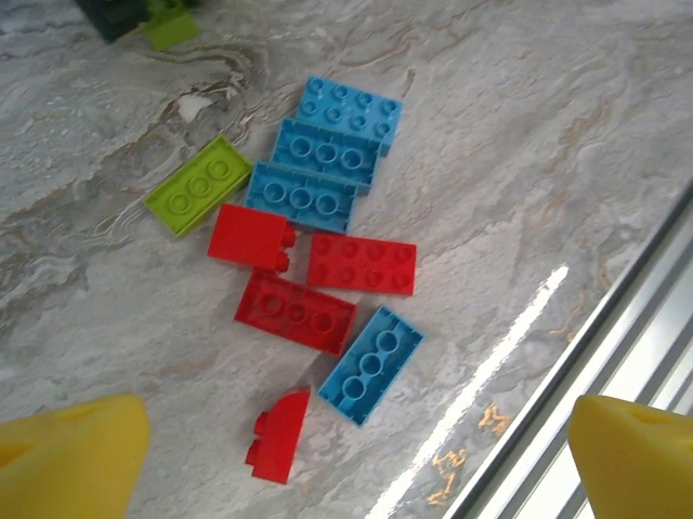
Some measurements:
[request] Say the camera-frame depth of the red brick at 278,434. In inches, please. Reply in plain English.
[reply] Looks like 8.7 in.
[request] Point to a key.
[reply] I don't see any key in this image.
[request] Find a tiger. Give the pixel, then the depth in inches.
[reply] There isn't a tiger in this view.
